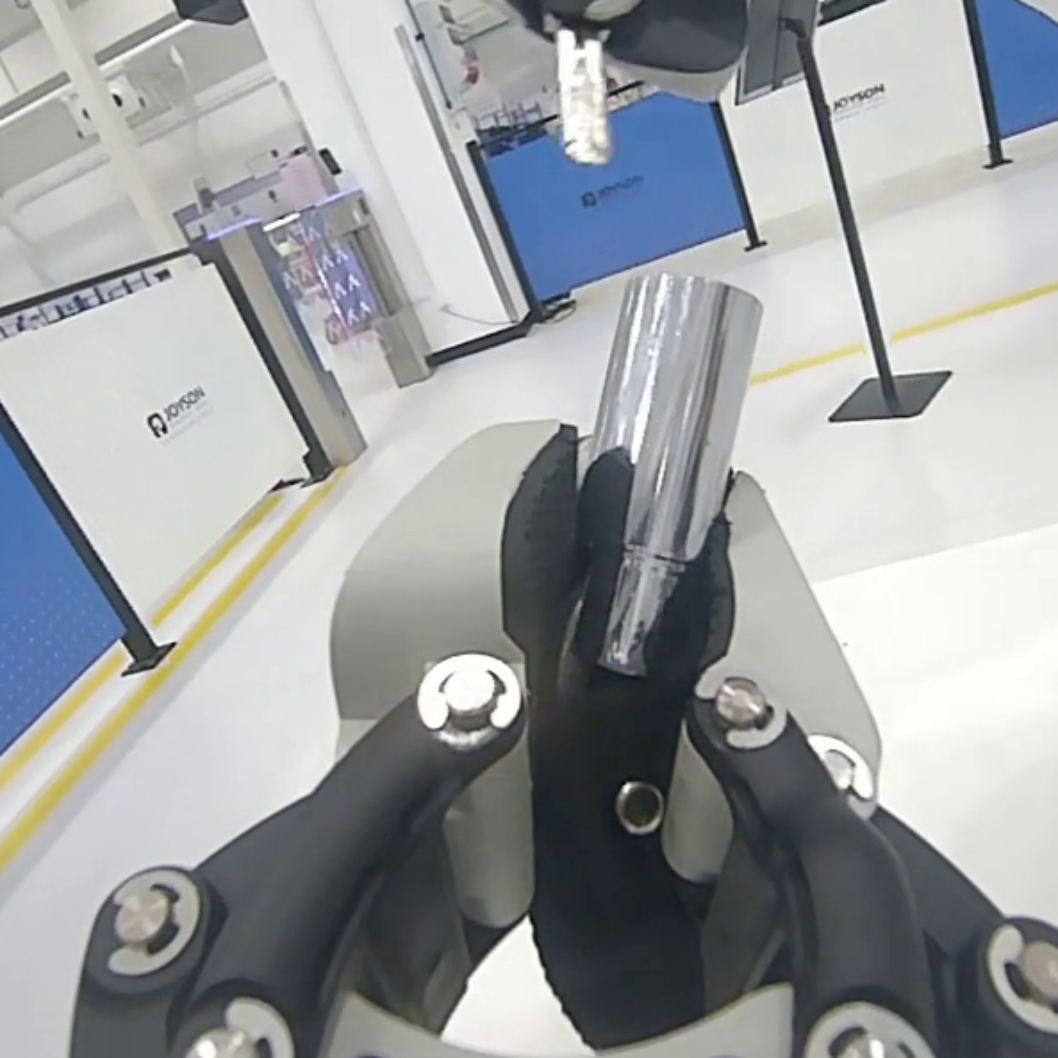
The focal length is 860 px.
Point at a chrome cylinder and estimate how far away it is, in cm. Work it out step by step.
Pixel: (682, 357)
Edge pixels: (621, 671), (695, 278)
Size in pixels = sqrt((695 - 621)^2 + (671 - 278)^2) = 400 px
Actual size: about 5.1 cm
Depth = focal length * actual size / size in pixels = 860 * 5.1 / 400 = 11.0 cm
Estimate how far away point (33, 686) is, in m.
2.374
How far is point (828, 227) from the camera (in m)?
4.796
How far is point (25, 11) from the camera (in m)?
4.945
